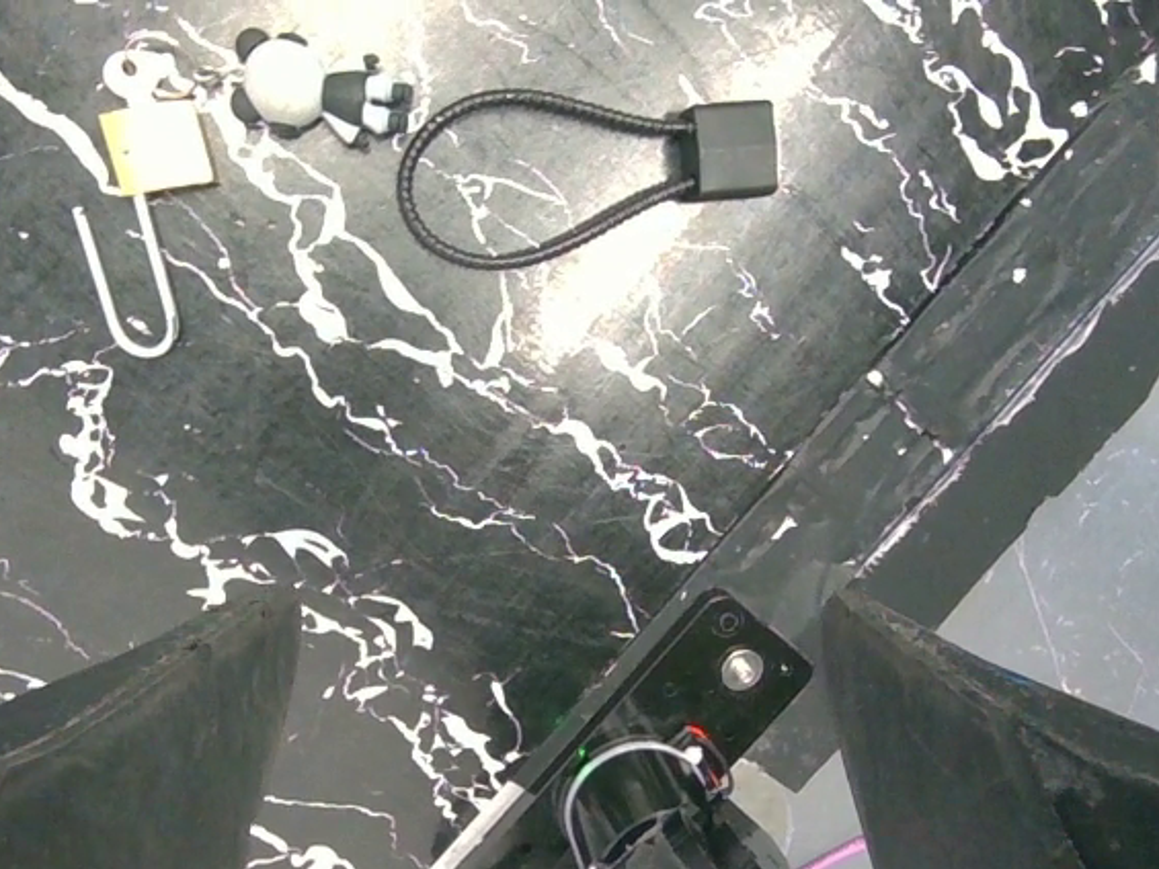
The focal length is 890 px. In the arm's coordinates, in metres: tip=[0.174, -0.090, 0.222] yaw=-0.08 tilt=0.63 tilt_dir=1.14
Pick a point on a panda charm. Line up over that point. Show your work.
Panda charm: pixel (292, 93)
Going straight down, the gripper lands at: (429, 398)
Gap right in the picture ≈ -0.043 m
Gap up in the picture ≈ 0.105 m
Picture right, in the arm's axes = (cos(yaw), sin(yaw)) = (cos(-0.08), sin(-0.08)) = (0.997, -0.080)
Picture up, in the arm's axes = (-sin(yaw), cos(yaw)) = (0.080, 0.997)
Move = gap right × picture right + gap up × picture up = -0.043 × (0.997, -0.080) + 0.105 × (0.080, 0.997) = (-0.034, 0.108) m
New position = tip + move = (0.174, -0.090) + (-0.034, 0.108) = (0.140, 0.018) m
Length of the move = √((-0.034)² + 0.108²) = 0.113 m
Lined up already (within 0.02 m)? 0.113 ≥ 0.02, so no
